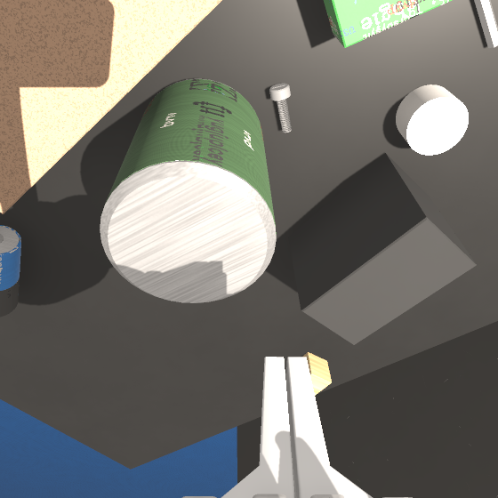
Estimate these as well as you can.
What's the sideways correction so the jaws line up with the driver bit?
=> About 114 mm to the right.
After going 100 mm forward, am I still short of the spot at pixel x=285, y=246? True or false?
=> True.
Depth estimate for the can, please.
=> About 168 mm.
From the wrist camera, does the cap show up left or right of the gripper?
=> From what I can see, right.
